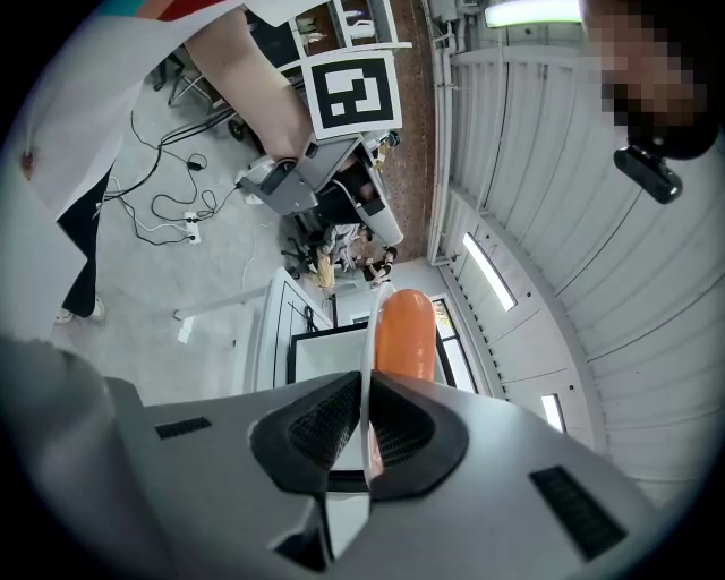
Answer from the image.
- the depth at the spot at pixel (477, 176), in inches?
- Around 75.3 inches.
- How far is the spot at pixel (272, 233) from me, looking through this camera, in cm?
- 195.7 centimetres from the camera.
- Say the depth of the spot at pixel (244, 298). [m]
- The depth is 0.639 metres.
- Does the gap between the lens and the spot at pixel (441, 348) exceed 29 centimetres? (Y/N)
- Y
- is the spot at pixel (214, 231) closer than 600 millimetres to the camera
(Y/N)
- N
